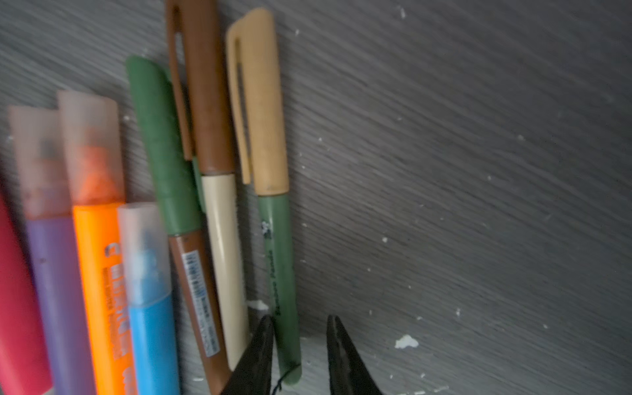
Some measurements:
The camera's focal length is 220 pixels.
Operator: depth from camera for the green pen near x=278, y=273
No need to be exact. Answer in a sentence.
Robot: The depth of the green pen near x=278, y=273 is 0.09 metres.
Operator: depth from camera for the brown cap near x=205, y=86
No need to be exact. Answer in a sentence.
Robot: The depth of the brown cap near x=205, y=86 is 0.07 metres.
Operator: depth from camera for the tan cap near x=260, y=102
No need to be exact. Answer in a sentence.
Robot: The depth of the tan cap near x=260, y=102 is 0.08 metres.
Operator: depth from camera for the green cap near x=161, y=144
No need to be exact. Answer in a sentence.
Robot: The depth of the green cap near x=161, y=144 is 0.08 metres.
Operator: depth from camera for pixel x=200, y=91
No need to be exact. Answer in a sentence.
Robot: The depth of pixel x=200, y=91 is 0.07 metres.
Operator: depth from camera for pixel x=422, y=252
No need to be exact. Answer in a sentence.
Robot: The depth of pixel x=422, y=252 is 0.10 metres.
